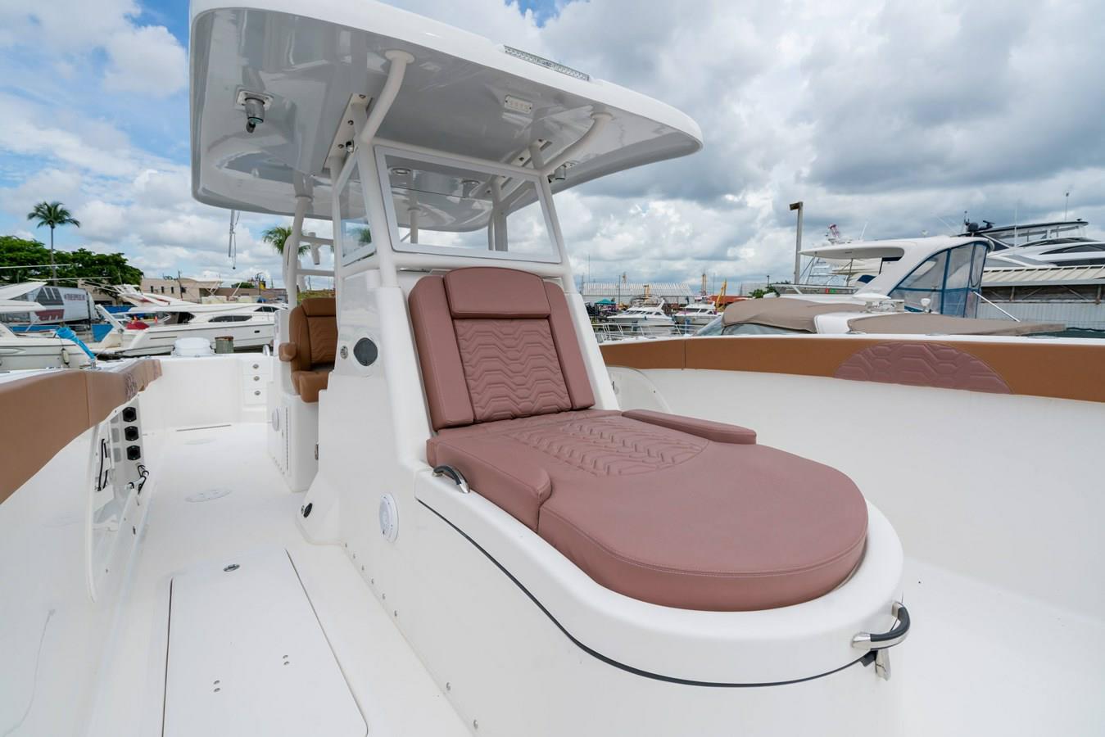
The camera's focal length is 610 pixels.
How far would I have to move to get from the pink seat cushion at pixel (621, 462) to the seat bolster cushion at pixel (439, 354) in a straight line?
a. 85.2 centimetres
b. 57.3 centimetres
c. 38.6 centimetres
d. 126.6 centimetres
a. 85.2 centimetres
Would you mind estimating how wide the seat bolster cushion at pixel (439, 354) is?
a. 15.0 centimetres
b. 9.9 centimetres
a. 15.0 centimetres
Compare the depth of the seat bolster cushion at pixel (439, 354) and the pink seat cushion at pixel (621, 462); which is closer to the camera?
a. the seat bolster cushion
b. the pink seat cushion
b. the pink seat cushion
